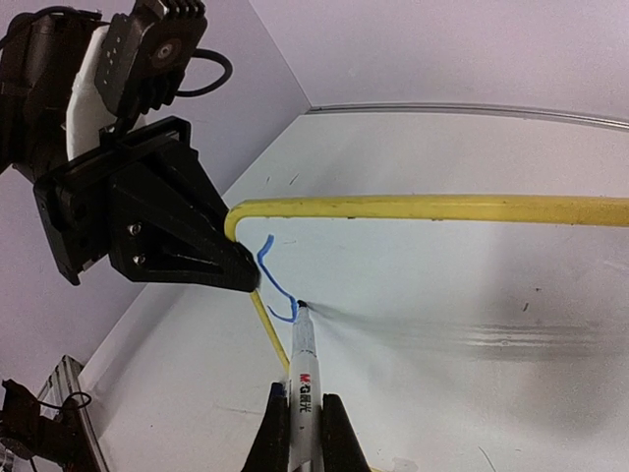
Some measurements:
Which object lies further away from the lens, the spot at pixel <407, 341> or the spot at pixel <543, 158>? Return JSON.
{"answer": "spot at pixel <543, 158>"}
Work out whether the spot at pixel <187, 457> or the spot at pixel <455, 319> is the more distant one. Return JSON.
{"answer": "spot at pixel <187, 457>"}
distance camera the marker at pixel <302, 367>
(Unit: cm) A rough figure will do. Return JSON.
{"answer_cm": 10}
